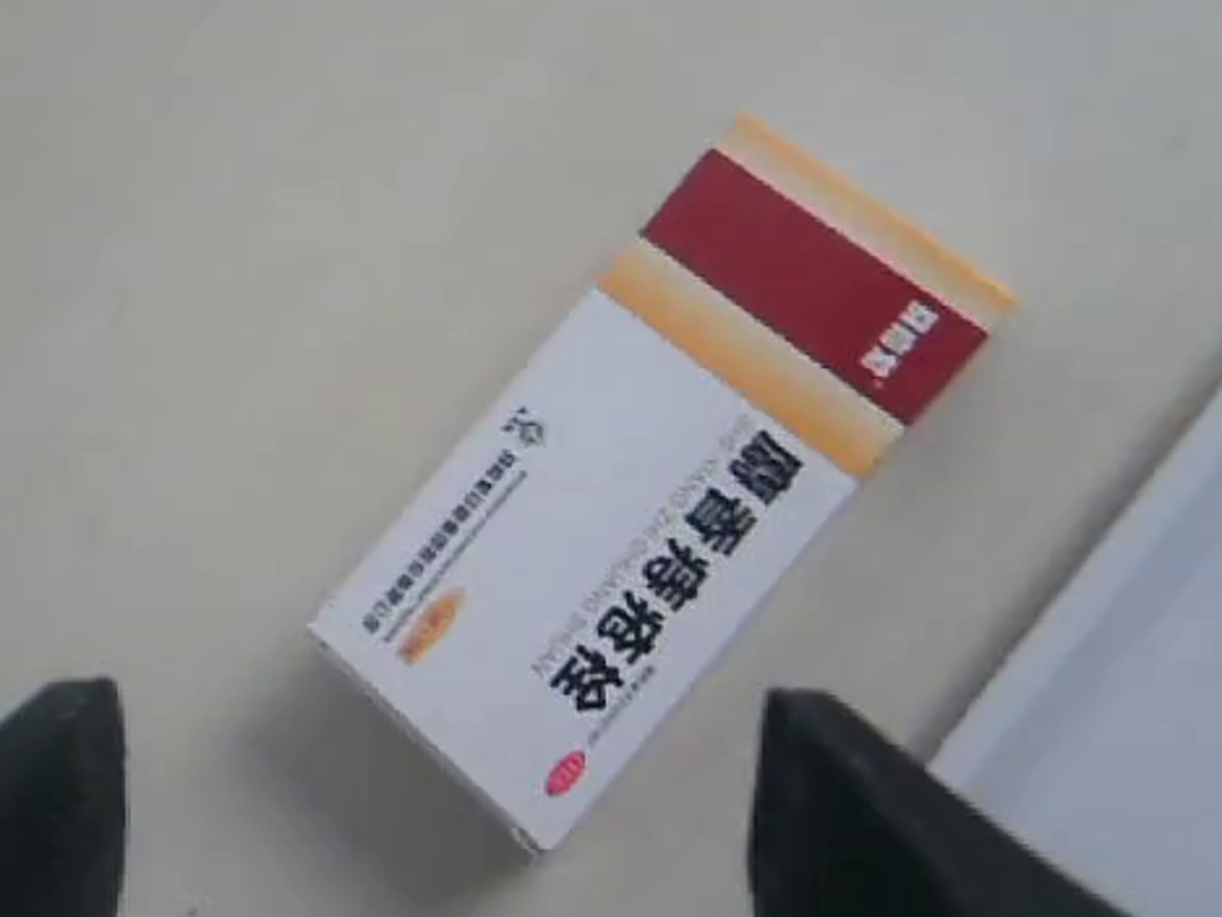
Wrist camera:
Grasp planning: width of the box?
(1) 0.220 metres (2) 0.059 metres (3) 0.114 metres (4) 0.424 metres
2
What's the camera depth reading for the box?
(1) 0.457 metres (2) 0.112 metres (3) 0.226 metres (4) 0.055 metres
3
